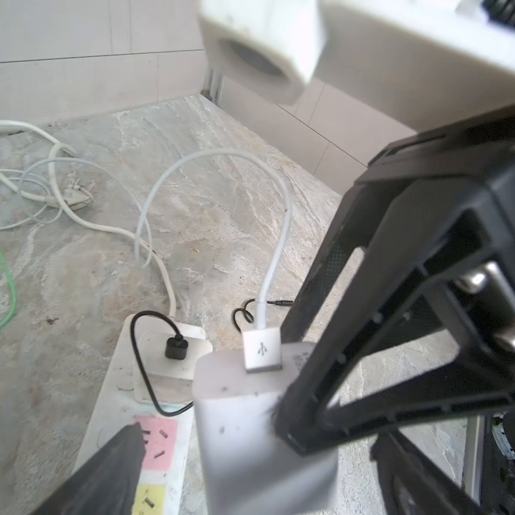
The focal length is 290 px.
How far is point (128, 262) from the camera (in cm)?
33.7
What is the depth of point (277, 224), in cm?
46.1
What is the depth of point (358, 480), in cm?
27.6
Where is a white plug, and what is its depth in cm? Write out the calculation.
Pixel: (261, 340)
Endpoints: (260, 329), (264, 370)
Span in pixels = √((264 - 260)² + (370 - 329)²) = 41 px
Physical span ≈ 1.4 cm
Distance from the camera = focal length · physical span / span in pixels = 290 · 1.4 / 41 = 9.9 cm
